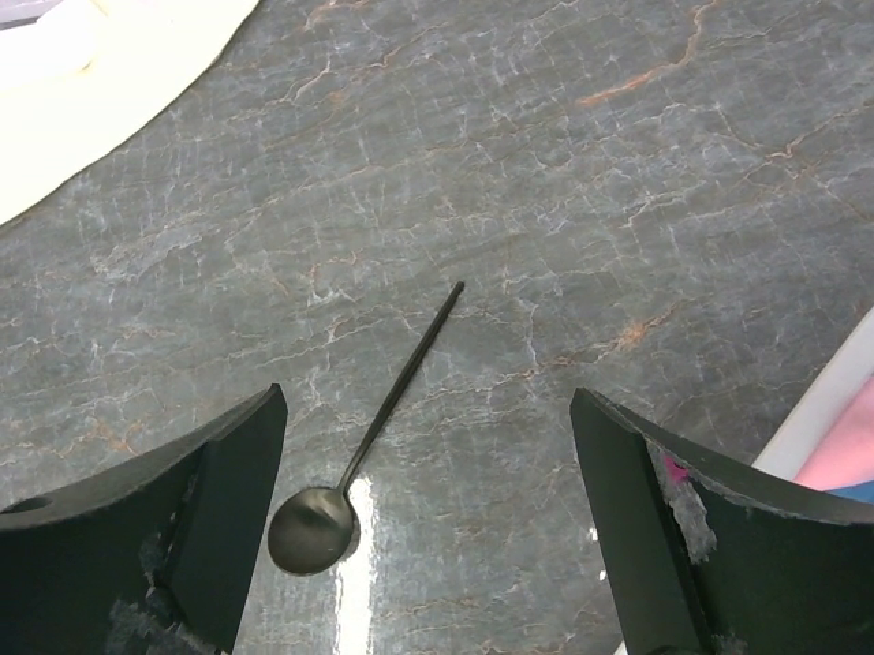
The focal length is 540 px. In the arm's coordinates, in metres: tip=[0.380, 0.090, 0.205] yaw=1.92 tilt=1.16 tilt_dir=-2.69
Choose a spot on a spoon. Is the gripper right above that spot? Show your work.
Spoon: pixel (383, 410)
Where the gripper would land: (497, 447)
Error right in the picture ≈ -0.071 m
Error up in the picture ≈ 0.024 m
Picture right, in the arm's axes = (cos(yaw), sin(yaw)) = (cos(1.92), sin(1.92)) = (-0.342, 0.940)
Picture up, in the arm's axes = (-sin(yaw), cos(yaw)) = (-0.940, -0.342)
Move = error right × picture right + error up × picture up = -0.071 × (-0.342, 0.940) + 0.024 × (-0.940, -0.342) = (0.002, -0.075) m
Goal = tip + move = (0.380, 0.090) + (0.002, -0.075) = (0.382, 0.015) m
Distance to move = √(0.002² + (-0.075)²) = 0.075 m
Lined up (within 0.02 m)? 0.075 ≥ 0.02, so no
